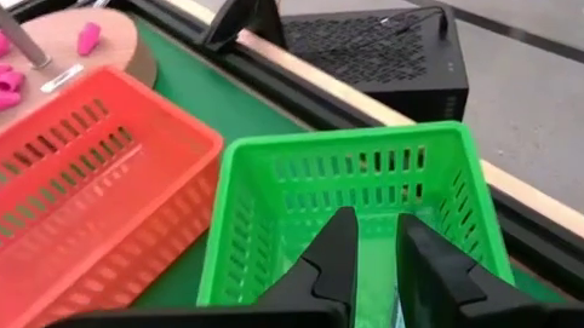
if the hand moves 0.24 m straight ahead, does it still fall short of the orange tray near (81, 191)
No
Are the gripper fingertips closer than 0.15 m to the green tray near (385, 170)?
Yes
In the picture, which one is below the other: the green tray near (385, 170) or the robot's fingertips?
The robot's fingertips
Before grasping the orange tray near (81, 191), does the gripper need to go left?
Yes
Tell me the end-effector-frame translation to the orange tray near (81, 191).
Left 0.170 m, then down 0.046 m, then forward 0.126 m
